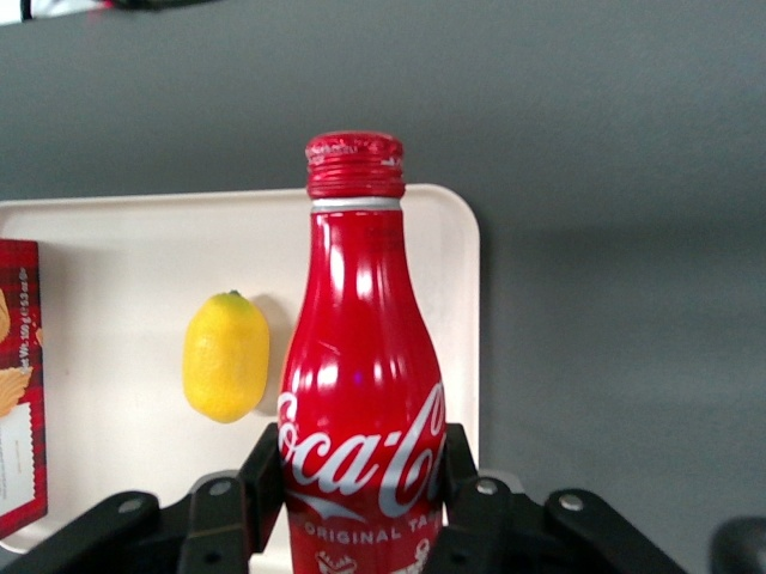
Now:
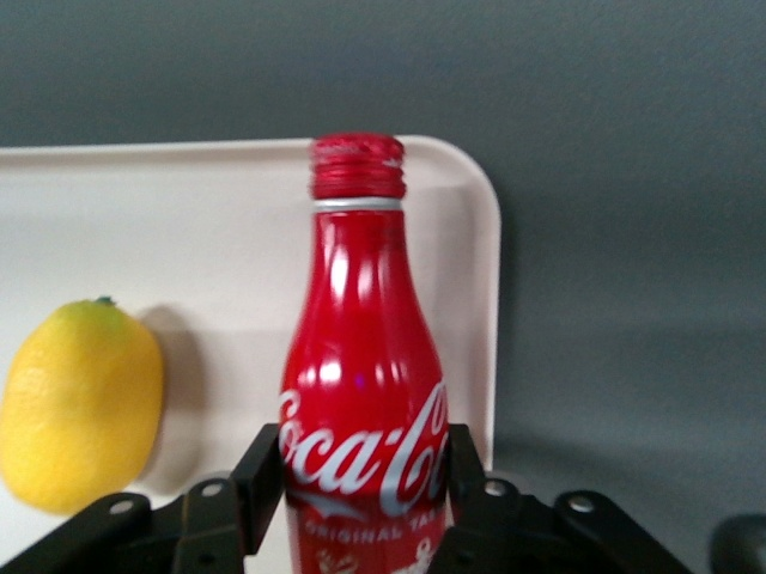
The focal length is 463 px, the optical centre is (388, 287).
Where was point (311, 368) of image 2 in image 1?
moved
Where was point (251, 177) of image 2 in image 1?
hidden
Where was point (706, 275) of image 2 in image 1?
[604, 265]
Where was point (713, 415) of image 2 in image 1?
[609, 350]
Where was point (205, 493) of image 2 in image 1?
on the gripper
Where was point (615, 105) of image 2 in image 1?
[548, 160]
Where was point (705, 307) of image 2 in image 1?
[604, 285]
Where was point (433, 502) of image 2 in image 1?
moved
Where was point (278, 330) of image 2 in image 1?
hidden
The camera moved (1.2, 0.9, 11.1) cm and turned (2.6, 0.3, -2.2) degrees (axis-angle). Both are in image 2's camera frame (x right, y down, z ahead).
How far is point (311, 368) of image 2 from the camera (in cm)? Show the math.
Same point in image 1: it moved, so can't triangulate
Depth by eye ≈ 12.2 cm
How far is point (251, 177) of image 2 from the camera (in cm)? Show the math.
Same point in image 1: hidden, so can't triangulate
Depth by eye ≈ 20.6 cm
